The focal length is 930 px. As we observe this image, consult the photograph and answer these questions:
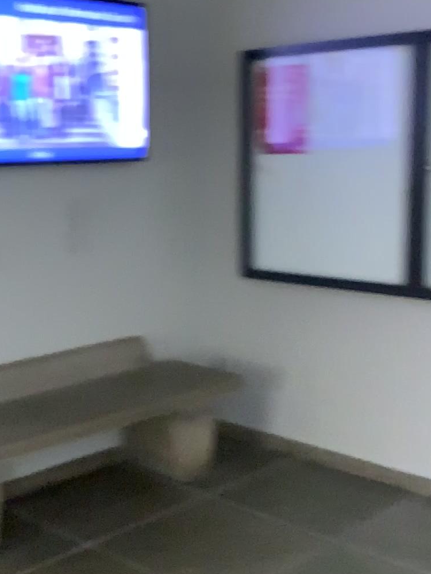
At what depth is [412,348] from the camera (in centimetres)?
418

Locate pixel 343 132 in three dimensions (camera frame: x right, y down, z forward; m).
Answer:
(0.59, -0.71, 4.29)

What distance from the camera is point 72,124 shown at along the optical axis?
4061 mm

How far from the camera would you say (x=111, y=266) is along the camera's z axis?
443 cm

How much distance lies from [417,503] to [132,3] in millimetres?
2581

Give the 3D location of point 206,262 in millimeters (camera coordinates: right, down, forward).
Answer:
(-51, -132, 4897)

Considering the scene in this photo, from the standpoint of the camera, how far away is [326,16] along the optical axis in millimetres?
4265

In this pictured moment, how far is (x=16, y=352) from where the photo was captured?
407cm

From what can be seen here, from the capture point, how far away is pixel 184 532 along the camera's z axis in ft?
12.2

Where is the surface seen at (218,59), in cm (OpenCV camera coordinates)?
(2, -117, 478)

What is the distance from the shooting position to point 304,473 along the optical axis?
440cm

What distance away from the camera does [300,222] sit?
4529 mm

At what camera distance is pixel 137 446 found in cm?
439

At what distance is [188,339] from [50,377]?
100cm
